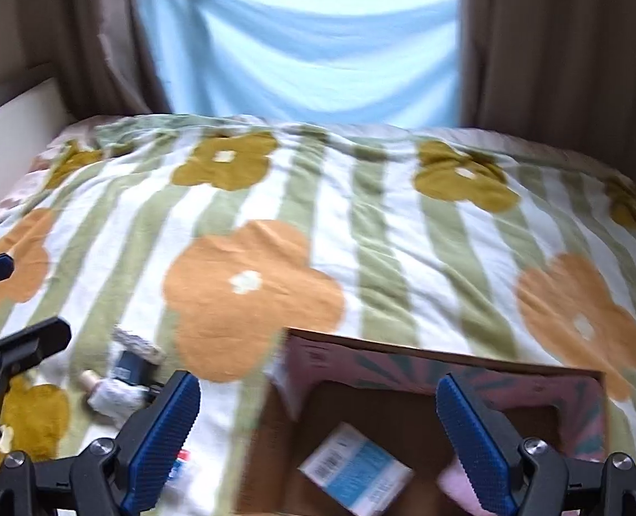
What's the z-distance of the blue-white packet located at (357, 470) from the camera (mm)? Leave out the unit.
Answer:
269
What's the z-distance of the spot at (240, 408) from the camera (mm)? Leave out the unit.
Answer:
360
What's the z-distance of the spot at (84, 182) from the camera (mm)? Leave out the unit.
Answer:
638
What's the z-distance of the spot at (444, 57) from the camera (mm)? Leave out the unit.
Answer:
911
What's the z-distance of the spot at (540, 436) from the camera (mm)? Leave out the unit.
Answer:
273
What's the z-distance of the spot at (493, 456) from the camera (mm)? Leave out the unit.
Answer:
66
